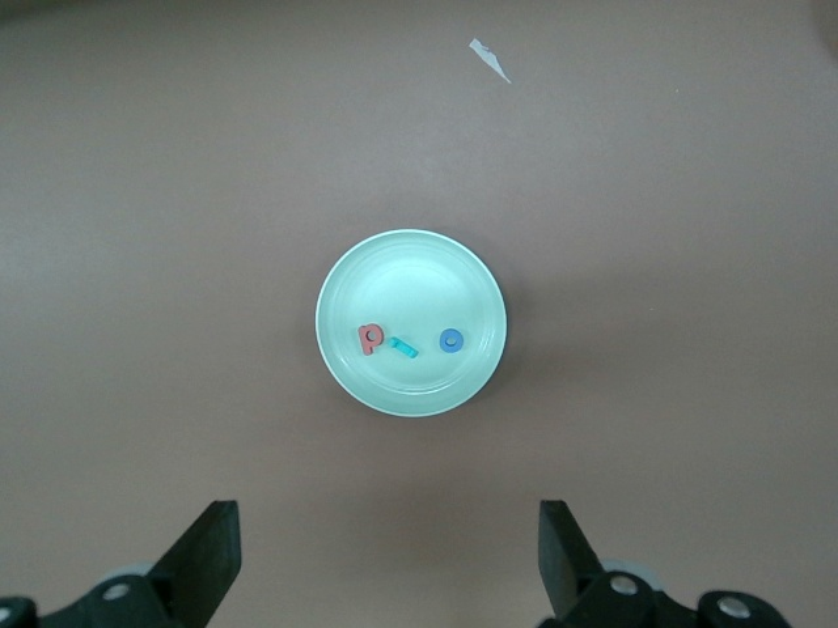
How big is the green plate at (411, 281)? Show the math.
True span: about 19.7 cm
Edges: (316, 323), (506, 323)
Span in pixels = 506 - 316 = 190 px
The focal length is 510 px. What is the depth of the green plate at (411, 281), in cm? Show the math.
Depth = focal length * true span / span in pixels = 510 * 19.7 / 190 = 52.9 cm
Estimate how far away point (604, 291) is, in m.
0.525
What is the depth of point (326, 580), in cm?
61.7
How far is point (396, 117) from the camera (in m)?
0.507
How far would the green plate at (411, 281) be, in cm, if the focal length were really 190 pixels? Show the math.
Depth = focal length * true span / span in pixels = 190 * 19.7 / 190 = 19.7 cm
